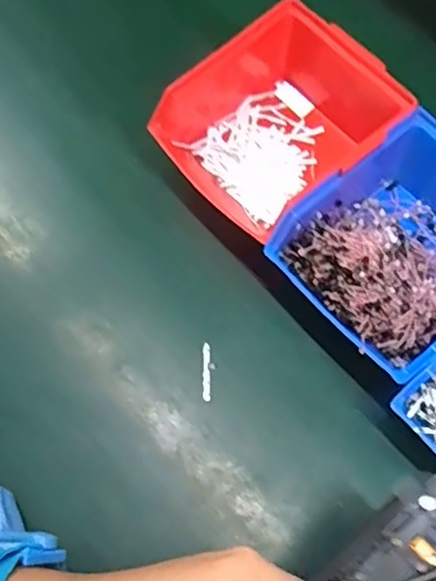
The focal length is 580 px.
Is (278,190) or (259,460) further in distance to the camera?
(278,190)

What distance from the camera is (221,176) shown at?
42.8cm

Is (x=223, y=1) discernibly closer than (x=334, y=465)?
No

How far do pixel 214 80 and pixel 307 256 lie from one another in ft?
0.534

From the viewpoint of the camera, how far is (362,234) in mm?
385

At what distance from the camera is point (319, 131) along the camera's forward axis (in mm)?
455

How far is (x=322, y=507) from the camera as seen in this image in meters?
0.343

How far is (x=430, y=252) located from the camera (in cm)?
40.7

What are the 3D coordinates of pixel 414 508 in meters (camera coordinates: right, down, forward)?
(0.084, 0.094, 0.239)

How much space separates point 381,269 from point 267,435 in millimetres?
126

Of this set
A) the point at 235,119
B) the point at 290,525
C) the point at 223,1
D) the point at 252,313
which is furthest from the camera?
the point at 223,1

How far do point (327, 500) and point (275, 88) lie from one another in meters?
0.308

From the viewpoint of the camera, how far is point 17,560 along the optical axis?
0.817 ft

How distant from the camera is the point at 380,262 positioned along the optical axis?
0.374 m

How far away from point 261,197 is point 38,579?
285 millimetres

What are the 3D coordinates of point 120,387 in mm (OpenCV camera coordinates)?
(-64, 64, 374)

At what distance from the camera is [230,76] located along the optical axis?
1.482 ft

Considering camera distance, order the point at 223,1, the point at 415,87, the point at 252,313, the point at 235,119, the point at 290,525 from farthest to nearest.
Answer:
the point at 415,87
the point at 223,1
the point at 235,119
the point at 252,313
the point at 290,525

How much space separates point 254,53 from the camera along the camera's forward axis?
44.5 centimetres

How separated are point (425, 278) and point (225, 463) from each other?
0.177 meters

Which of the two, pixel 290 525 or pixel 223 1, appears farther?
pixel 223 1

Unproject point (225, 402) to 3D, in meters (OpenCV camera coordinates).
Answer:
(0.005, 0.073, 0.369)

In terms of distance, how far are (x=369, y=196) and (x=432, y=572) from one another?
0.277 metres
